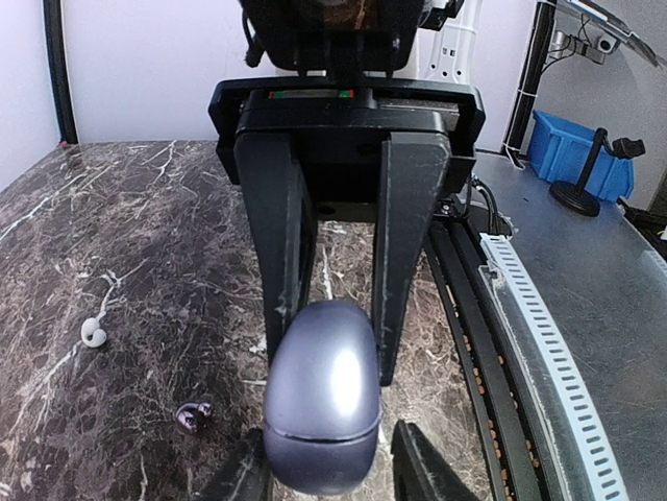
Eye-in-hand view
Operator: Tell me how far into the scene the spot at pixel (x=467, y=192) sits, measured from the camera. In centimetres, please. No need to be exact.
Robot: It's roughly 49 cm from the lens.
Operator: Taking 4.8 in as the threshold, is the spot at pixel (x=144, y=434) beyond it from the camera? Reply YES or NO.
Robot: YES
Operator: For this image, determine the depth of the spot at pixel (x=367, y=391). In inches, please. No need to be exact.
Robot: Close to 3 in.
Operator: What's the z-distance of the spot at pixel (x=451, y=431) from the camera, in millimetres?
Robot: Looks like 232 mm.
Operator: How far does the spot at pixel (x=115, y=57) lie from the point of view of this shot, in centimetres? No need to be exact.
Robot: Roughly 59 cm.
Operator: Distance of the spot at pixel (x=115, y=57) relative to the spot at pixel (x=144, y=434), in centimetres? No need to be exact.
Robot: Around 73 cm, point to point.
